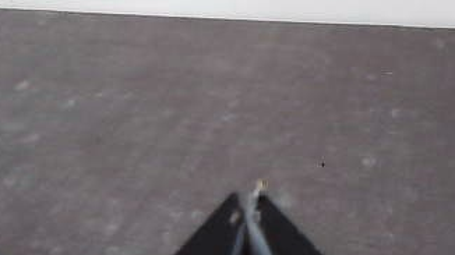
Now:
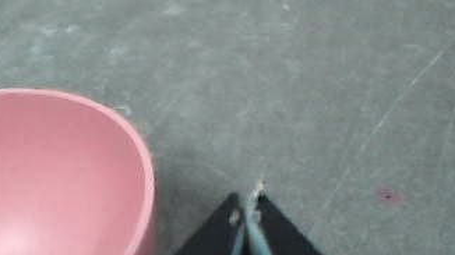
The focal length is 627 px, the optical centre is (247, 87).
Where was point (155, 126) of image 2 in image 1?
out of view
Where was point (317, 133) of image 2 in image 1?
out of view
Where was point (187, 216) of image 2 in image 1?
out of view
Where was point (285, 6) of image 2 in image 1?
[389, 210]
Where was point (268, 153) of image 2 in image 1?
out of view
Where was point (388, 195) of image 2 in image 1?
out of view
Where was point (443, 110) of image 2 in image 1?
out of view
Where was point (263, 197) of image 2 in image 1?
on the gripper
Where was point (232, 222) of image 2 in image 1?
on the gripper
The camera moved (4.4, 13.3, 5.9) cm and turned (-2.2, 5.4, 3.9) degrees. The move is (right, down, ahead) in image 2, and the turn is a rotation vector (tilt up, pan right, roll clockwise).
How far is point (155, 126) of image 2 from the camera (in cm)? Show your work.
Same point in image 1: out of view, so can't triangulate
Depth ≈ 35.4 cm
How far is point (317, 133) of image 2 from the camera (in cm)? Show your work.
Same point in image 1: out of view, so can't triangulate
Depth ≈ 33.6 cm
